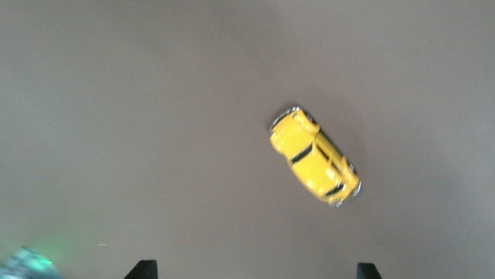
Measured from the camera, the yellow beetle car is 325 mm away.
The breadth of the yellow beetle car is about 49 mm.
The span of the yellow beetle car along its longest direction is 110 mm.
